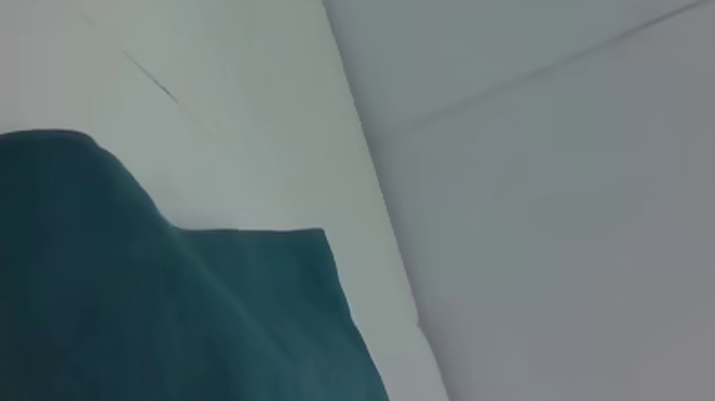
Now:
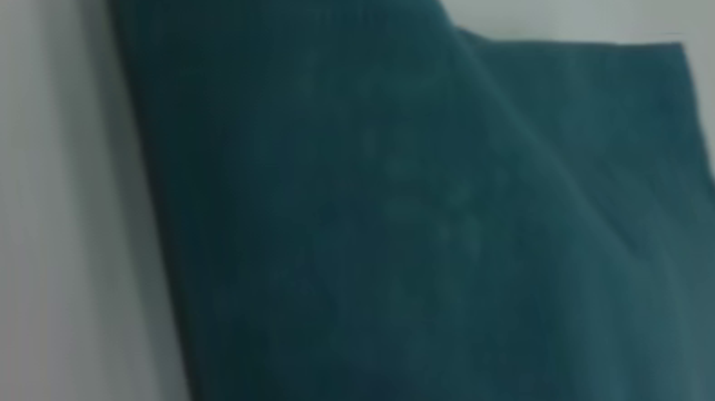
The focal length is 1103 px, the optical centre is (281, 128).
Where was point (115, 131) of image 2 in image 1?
out of view
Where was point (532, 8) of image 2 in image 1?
[215, 192]
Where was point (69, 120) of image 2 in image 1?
out of view
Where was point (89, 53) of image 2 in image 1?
out of view
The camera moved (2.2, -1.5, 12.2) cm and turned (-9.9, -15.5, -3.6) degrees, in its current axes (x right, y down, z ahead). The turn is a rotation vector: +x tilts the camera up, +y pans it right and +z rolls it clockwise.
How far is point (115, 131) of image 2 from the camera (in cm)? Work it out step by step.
Match in image 1: out of view, so can't triangulate
Depth by eye ≈ 20.3 cm
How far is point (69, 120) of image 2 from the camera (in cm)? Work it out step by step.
Match in image 1: out of view, so can't triangulate
Depth by eye ≈ 19.2 cm
